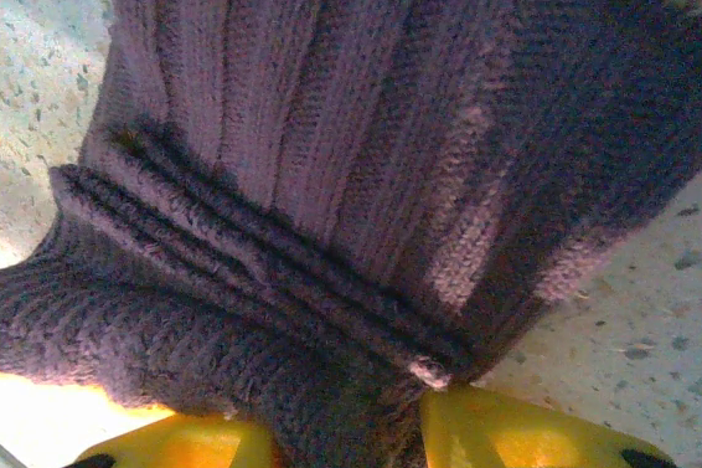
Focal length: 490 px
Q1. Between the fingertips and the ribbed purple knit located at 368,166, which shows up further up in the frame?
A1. The ribbed purple knit located at 368,166.

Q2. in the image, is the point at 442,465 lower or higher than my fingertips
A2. Lower.

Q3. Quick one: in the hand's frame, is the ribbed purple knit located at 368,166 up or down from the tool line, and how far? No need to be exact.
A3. Up 49 mm.

